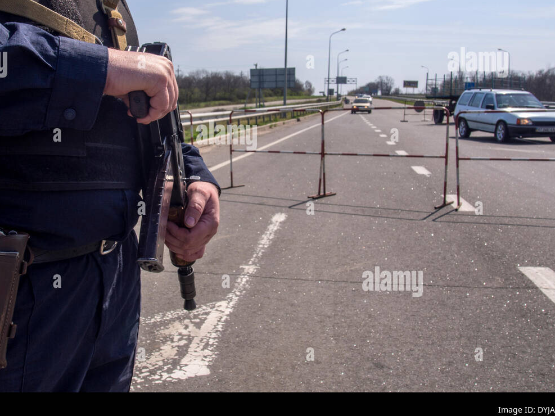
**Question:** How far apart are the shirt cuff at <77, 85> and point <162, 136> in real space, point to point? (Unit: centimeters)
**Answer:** approx. 27.7 centimeters

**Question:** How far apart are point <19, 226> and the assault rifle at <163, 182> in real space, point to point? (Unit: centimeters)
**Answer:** approx. 25.1 centimeters

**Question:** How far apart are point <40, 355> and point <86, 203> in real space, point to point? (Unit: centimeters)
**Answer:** approx. 20.8 centimeters

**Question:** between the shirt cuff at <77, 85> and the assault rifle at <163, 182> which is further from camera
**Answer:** the assault rifle

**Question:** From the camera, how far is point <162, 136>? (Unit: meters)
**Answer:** approx. 1.181 meters

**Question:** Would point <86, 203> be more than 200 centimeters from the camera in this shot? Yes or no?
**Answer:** no

